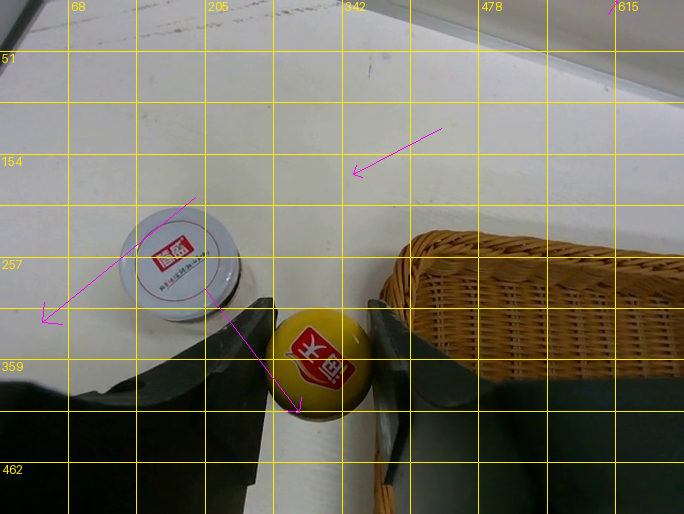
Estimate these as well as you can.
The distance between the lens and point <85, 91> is 34.5 centimetres.
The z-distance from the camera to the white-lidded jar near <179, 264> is 22.0 centimetres.
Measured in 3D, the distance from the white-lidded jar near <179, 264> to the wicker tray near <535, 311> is 26.1 centimetres.
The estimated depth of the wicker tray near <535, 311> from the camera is 32.2 centimetres.
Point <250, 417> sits 10.5 centimetres from the camera.
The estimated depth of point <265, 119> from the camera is 35.3 centimetres.
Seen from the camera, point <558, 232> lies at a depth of 35.0 centimetres.
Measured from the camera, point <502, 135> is 37.1 centimetres away.
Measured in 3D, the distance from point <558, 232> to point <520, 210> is 3.6 centimetres.
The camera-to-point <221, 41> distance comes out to 36.9 centimetres.
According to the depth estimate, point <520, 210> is 35.3 centimetres from the camera.
